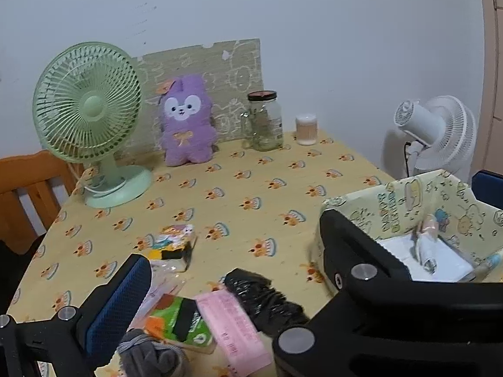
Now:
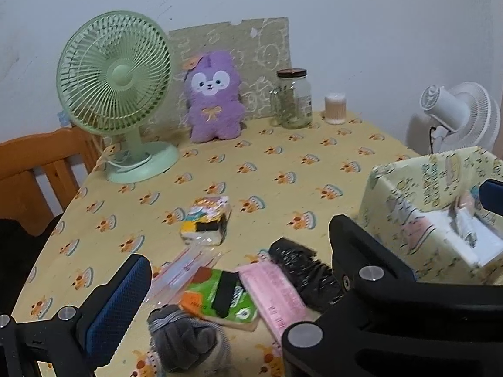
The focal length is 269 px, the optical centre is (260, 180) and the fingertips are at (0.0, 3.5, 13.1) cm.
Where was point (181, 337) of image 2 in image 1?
[145, 359]
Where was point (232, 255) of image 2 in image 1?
[194, 282]
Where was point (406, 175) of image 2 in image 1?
[360, 205]
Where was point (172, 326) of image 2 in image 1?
[136, 348]
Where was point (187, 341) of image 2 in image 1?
[149, 362]
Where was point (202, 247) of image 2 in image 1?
[166, 274]
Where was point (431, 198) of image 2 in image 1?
[390, 225]
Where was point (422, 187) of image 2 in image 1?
[379, 215]
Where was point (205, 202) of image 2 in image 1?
[171, 230]
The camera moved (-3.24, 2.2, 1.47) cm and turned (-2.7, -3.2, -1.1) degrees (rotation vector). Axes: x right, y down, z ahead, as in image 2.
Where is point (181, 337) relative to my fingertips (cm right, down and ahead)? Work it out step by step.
In image 1: (145, 359)
Lens distortion: too large to triangulate
Depth by eye ≈ 18.4 cm
Right of the camera ≈ -6.4 cm
Down from the camera ≈ 12.8 cm
Offset = (right, down, depth) − fingertips = (-6.4, 12.8, 18.4) − (0.0, 3.5, 13.1) = (-6.4, 9.3, 5.3) cm
Would closing now pinch that exact spot? no
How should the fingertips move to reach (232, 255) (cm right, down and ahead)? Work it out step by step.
In image 1: (194, 282)
Lens distortion: too large to triangulate
Depth by eye ≈ 30.4 cm
Right of the camera ≈ -3.3 cm
Down from the camera ≈ 8.8 cm
Offset = (right, down, depth) − fingertips = (-3.3, 8.8, 30.4) − (0.0, 3.5, 13.1) = (-3.3, 5.3, 17.3) cm
Would closing now pinch that exact spot? no
